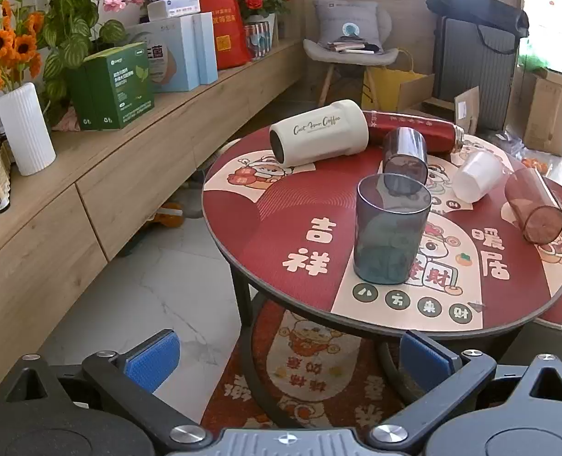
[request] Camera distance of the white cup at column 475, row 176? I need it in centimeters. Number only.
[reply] 39.8
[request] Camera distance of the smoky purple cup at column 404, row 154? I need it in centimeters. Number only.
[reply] 41.2
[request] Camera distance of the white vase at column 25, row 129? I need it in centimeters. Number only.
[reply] 54.7
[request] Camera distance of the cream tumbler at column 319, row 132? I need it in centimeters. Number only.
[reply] 47.7
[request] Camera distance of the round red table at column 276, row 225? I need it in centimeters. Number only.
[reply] 40.2
